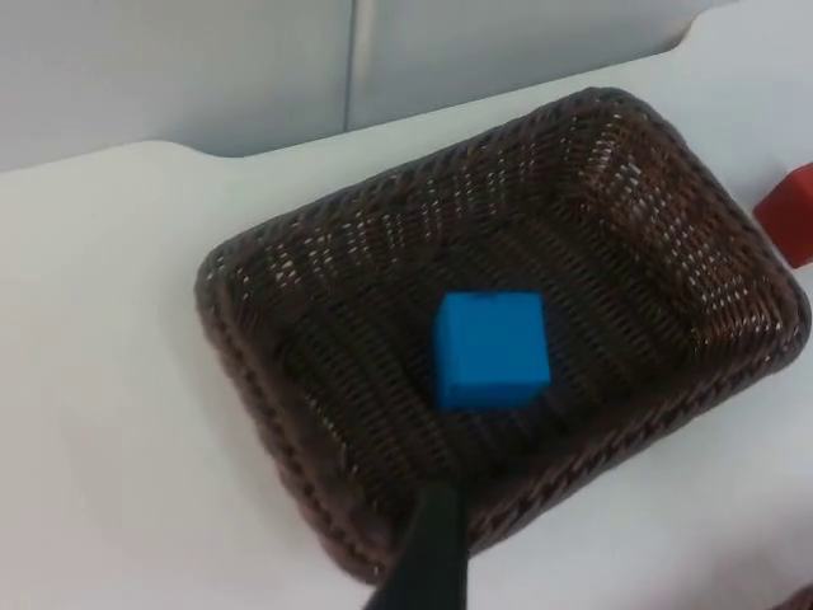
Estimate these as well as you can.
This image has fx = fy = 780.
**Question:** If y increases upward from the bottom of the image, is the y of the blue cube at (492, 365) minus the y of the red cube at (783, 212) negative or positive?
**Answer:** negative

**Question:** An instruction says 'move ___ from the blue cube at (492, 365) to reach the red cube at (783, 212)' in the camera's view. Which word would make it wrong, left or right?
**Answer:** left

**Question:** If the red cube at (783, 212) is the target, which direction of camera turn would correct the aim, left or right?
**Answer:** right

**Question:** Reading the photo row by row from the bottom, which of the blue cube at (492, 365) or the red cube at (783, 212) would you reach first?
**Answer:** the blue cube

